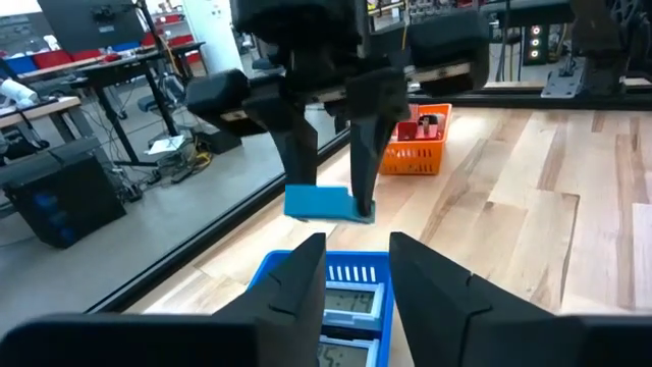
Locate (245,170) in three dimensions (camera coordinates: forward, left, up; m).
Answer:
(2.725, 0.693, 0.130)

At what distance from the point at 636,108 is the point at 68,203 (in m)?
2.774

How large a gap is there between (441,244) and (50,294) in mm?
2257

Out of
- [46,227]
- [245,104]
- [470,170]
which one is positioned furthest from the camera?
[46,227]

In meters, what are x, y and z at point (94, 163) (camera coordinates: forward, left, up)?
(2.259, 1.622, 0.158)

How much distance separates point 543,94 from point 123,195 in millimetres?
2918

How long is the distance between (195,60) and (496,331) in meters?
6.401

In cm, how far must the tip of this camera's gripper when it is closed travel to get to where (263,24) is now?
12.5

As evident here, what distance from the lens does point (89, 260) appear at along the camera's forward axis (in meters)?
2.003

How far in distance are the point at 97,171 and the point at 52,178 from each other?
255 millimetres

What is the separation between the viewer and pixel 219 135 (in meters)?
3.195

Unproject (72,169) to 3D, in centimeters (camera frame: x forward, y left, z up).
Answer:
(216.3, 169.6, 11.1)

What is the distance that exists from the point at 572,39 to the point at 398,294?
61.4cm

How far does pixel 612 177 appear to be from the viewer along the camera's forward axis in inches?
15.14

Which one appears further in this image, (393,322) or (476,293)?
(393,322)

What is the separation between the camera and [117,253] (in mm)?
2019

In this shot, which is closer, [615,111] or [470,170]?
[470,170]

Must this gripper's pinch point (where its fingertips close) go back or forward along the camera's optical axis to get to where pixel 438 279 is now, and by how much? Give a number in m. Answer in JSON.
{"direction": "back", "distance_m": 0.038}

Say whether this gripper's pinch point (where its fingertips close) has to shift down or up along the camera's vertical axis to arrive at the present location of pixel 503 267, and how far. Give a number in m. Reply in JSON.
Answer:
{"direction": "down", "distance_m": 0.055}

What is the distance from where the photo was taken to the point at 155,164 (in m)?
3.043

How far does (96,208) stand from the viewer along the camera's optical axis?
2.310m

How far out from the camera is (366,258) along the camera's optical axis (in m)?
0.268

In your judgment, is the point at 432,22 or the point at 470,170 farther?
the point at 470,170

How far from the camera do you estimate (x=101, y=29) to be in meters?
2.586

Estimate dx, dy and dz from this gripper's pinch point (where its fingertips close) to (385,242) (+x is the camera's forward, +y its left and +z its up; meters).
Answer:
(0.255, -0.052, -0.042)

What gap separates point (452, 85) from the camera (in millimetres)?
204

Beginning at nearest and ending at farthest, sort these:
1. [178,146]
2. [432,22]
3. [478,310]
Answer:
[478,310] < [432,22] < [178,146]
